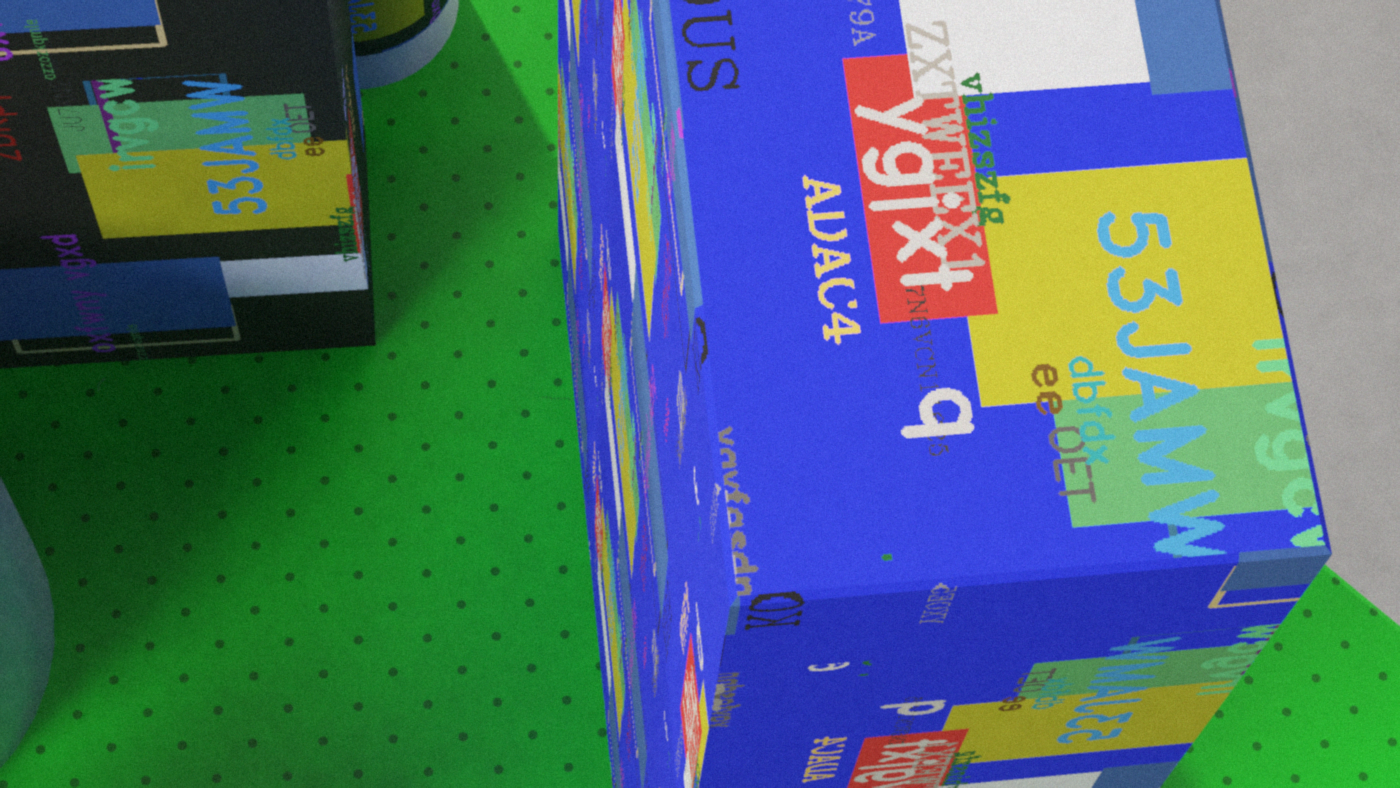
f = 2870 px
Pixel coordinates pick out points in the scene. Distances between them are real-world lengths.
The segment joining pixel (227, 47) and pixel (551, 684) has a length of six inches.
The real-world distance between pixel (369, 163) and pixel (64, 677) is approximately five inches.
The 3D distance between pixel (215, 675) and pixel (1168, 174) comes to thirteen inches.
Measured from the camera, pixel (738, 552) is eleven inches away.
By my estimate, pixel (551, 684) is twenty-four inches from the camera.
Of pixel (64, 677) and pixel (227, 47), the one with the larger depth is pixel (64, 677).
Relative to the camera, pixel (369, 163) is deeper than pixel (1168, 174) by thirteen inches.
